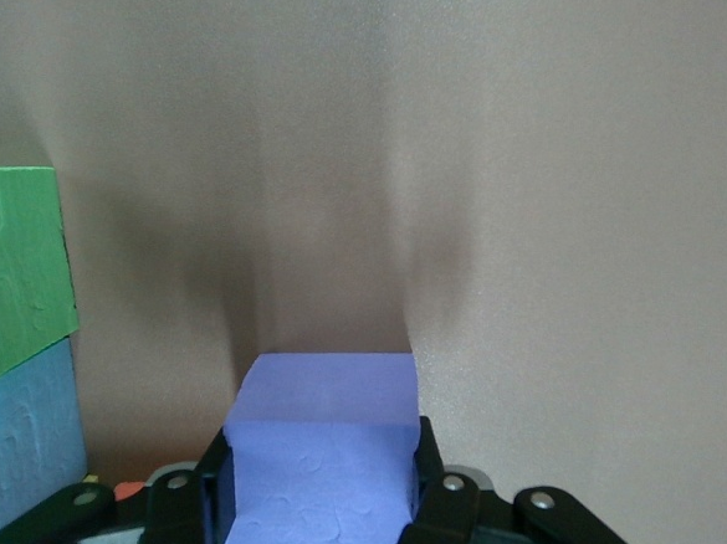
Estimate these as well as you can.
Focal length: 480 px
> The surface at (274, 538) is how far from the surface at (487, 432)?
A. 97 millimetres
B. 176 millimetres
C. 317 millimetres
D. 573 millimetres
A
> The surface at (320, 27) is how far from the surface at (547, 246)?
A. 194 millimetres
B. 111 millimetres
B
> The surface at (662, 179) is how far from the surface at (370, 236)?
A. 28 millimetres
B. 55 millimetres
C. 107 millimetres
C
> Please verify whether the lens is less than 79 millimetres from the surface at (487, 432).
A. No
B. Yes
A
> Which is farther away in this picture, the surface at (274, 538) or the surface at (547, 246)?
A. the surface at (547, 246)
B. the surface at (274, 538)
A
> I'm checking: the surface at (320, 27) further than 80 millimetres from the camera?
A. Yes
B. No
A
